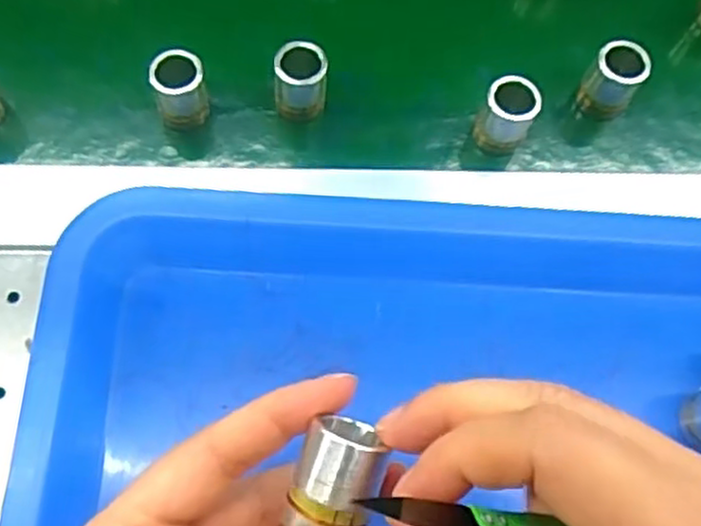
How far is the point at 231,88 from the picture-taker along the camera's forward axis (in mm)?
337

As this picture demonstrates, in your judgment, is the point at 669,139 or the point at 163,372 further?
the point at 669,139

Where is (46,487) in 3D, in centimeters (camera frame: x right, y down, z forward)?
(-10.4, 7.6, 23.8)

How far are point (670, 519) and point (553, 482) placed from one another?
22 millimetres

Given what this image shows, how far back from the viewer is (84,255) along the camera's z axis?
26.3 centimetres

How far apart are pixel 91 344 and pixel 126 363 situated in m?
0.017

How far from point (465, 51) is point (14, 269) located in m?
0.253

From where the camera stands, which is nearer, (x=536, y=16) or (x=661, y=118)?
(x=661, y=118)

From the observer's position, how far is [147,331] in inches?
10.90

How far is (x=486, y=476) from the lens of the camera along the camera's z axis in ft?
0.521

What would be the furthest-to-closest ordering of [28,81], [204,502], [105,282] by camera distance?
[28,81]
[105,282]
[204,502]

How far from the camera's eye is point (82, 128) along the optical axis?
1.053 feet

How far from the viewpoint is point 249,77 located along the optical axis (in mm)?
341

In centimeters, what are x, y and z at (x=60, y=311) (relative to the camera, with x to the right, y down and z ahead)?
(-10.7, 1.8, 25.7)

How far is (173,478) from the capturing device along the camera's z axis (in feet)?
0.623

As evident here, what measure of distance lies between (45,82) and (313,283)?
163 millimetres

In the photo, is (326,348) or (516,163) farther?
(516,163)

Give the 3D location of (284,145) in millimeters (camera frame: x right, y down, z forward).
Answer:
(-31, -55, 332)

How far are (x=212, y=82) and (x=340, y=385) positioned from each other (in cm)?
19.3

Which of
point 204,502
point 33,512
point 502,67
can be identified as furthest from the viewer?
point 502,67

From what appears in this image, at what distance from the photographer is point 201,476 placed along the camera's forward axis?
0.624ft

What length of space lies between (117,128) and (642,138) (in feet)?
0.805

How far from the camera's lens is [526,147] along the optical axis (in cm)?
33.7
